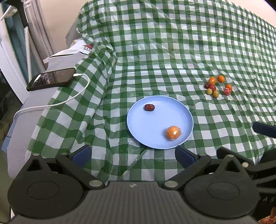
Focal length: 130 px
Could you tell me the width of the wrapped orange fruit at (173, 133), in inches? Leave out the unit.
1.6
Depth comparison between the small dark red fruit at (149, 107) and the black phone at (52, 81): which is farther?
small dark red fruit
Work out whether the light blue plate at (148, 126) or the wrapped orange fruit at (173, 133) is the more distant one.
light blue plate
